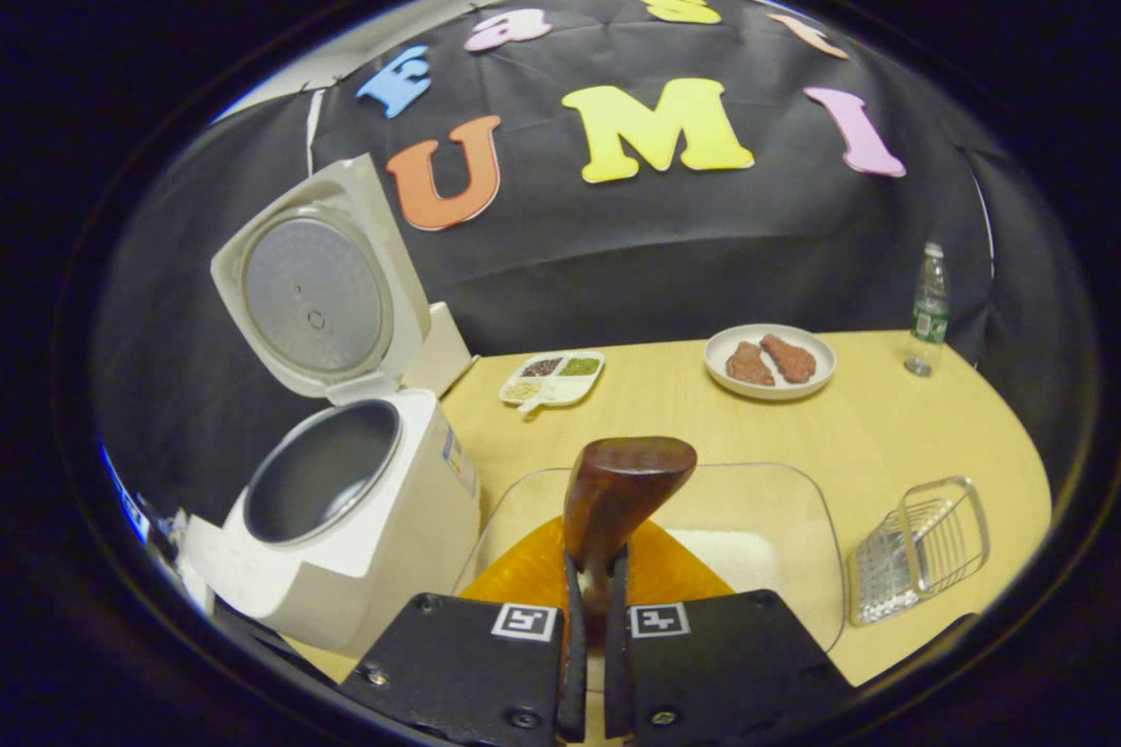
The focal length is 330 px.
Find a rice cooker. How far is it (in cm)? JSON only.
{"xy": [344, 535], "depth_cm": 13.0}
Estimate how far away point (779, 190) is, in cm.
47.2
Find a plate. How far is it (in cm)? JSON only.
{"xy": [720, 345], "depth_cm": 52.1}
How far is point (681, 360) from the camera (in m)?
0.54
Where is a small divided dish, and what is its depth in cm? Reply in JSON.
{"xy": [553, 379], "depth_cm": 54.9}
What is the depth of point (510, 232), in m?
0.64
